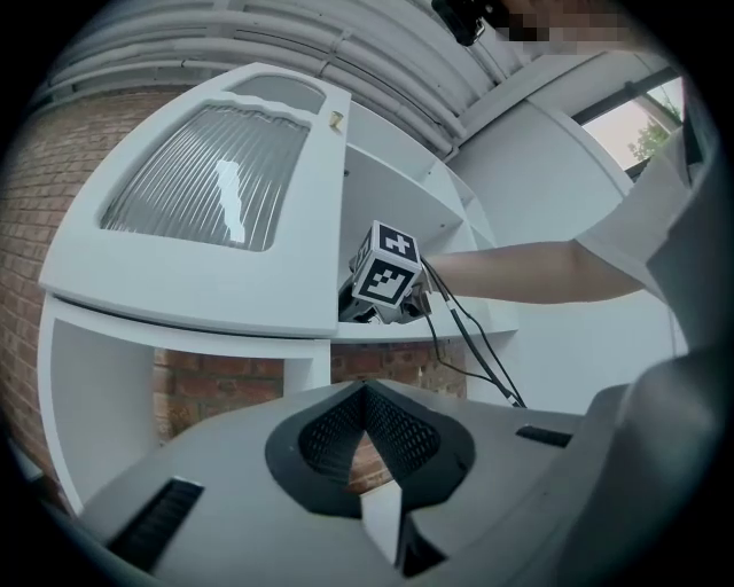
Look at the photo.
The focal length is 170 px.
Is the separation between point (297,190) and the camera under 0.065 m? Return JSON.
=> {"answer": false}
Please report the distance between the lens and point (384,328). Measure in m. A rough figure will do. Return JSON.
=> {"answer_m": 0.19}
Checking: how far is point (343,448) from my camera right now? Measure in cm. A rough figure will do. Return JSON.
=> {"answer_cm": 8}
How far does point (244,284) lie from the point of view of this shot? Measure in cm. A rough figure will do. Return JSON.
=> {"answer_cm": 11}
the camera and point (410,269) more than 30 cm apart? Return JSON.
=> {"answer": false}
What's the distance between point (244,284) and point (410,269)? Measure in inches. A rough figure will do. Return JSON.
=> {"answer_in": 6}
